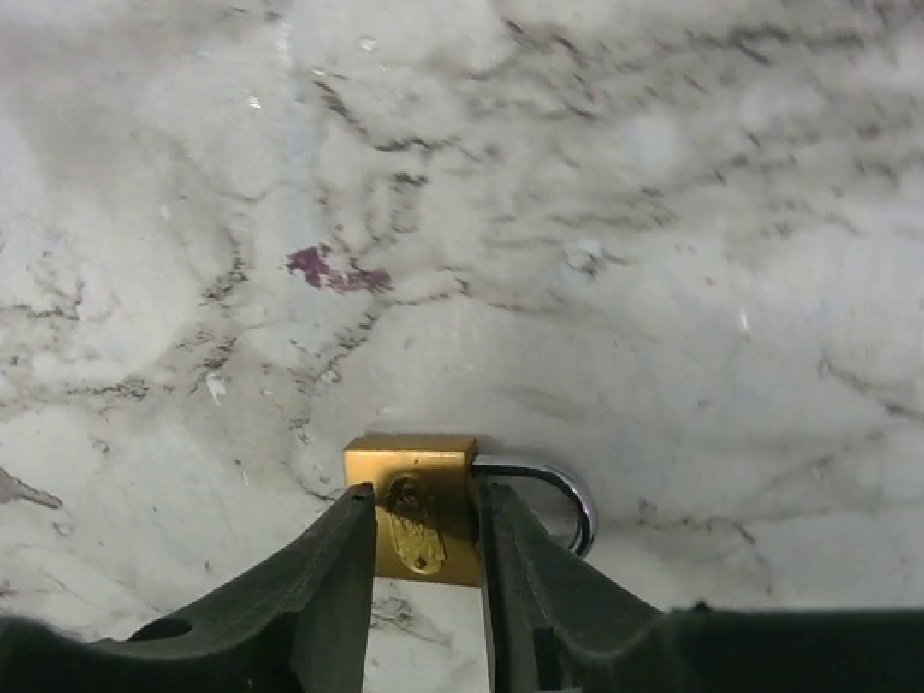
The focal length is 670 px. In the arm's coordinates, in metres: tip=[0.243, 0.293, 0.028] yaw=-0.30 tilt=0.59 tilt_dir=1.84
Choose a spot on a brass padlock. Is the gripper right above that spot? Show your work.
Brass padlock: at (423, 474)
Going straight down, the gripper lands at: (438, 493)
Error right in the picture ≈ -0.003 m
Error up in the picture ≈ 0.004 m
Picture right, in the arm's axes = (cos(yaw), sin(yaw)) = (cos(-0.30), sin(-0.30)) = (0.955, -0.296)
Picture up, in the arm's axes = (-sin(yaw), cos(yaw)) = (0.296, 0.955)
Move = error right × picture right + error up × picture up = -0.003 × (0.955, -0.296) + 0.004 × (0.296, 0.955) = (-0.002, 0.005) m
Goal = tip + move = (0.243, 0.293) + (-0.002, 0.005) = (0.241, 0.298) m
Length of the move = √((-0.002)² + 0.005²) = 0.005 m
Lined up (within 0.02 m)? 0.005 < 0.02, so yes
